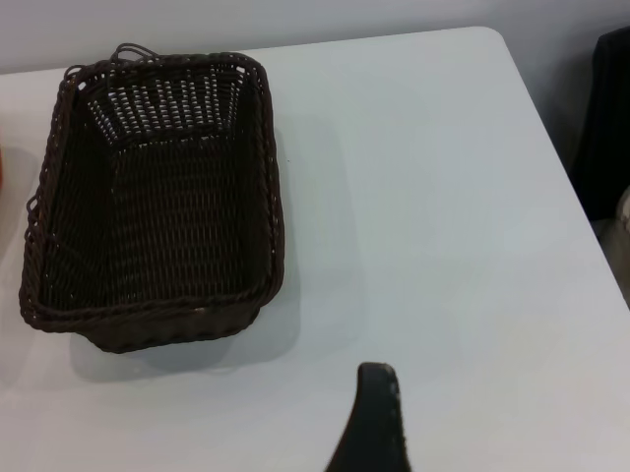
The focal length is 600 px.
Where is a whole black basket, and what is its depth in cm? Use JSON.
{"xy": [158, 197], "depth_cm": 59.1}
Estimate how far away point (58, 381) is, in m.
0.494
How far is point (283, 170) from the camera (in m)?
0.611
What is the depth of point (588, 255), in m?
0.547
